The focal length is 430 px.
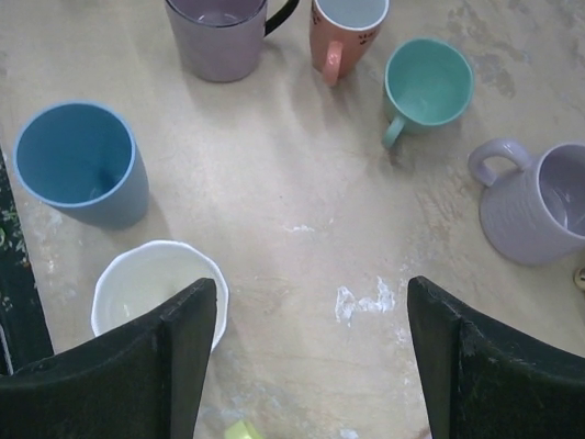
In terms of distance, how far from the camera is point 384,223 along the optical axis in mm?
422

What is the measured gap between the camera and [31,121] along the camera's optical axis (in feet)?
0.991

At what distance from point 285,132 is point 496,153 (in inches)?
7.91

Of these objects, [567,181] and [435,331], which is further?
[567,181]

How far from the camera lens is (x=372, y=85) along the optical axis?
0.466 metres

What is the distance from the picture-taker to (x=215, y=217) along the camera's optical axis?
0.405 m

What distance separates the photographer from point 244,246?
0.400 meters

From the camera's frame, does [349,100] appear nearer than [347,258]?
No

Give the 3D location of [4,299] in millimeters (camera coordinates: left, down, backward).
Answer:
(242, 67, -369)

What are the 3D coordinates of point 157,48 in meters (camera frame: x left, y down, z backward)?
(0.136, -0.172, -0.450)

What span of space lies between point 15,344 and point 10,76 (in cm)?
25.0

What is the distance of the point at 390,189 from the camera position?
0.433 m

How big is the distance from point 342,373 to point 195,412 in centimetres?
27.6

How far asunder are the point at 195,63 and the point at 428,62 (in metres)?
0.227

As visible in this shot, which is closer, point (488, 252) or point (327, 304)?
point (327, 304)

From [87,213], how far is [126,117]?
153mm

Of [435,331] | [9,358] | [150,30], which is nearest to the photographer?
[435,331]

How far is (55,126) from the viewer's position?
317mm

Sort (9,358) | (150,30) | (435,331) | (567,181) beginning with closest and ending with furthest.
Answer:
(435,331), (9,358), (567,181), (150,30)

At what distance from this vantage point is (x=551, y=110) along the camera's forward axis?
1.590ft

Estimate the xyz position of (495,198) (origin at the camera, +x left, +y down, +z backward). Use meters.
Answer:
(-0.196, -0.021, -0.407)

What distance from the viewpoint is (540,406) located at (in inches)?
2.35

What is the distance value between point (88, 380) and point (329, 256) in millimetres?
345
